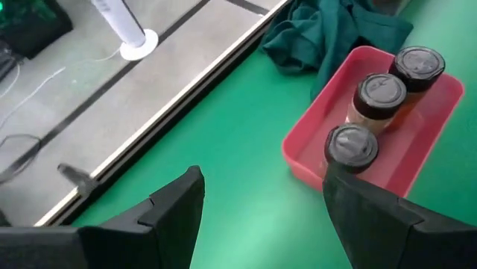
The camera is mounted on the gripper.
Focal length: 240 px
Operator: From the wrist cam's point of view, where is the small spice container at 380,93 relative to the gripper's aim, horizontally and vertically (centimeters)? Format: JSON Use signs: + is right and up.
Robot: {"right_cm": 12.2, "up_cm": 1.6}
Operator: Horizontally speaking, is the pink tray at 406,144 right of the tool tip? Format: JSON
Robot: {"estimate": true}
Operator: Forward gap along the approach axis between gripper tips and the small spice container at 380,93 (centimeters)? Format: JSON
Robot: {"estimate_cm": 13.3}
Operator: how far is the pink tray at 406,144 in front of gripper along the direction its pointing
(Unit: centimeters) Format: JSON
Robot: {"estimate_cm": 18.8}
